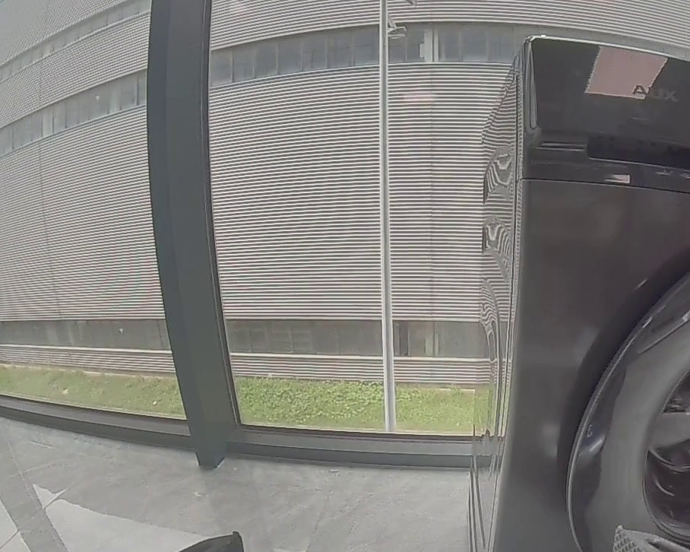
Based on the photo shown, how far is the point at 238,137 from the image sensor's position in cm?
105.9

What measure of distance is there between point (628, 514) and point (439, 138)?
2.850 ft

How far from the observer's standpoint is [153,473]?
106.3 centimetres

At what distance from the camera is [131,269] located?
1.198 meters

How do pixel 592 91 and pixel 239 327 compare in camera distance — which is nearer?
pixel 592 91

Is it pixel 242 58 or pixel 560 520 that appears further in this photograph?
pixel 242 58

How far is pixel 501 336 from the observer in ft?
1.255

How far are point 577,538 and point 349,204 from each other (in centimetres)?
87.2

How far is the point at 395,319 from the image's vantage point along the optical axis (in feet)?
3.382

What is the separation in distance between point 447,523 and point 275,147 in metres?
1.026

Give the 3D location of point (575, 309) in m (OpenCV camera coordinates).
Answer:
(0.197, 0.025, 0.302)

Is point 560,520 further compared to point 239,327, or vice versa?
point 239,327

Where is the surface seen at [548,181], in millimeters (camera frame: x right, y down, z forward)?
(160, -81, 292)

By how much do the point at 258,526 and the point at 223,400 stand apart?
41.3 centimetres

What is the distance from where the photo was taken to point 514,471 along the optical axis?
33.9cm

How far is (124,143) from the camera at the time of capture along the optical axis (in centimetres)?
113.0

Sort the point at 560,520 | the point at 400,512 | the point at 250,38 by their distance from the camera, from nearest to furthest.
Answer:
the point at 560,520
the point at 400,512
the point at 250,38

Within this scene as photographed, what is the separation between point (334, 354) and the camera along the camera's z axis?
1.090 m

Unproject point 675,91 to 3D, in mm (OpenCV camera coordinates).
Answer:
(265, -169, 249)

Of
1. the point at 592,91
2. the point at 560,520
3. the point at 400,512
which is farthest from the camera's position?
the point at 400,512

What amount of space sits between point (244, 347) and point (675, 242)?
1088 mm

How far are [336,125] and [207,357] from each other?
707 millimetres

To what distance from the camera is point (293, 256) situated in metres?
1.073
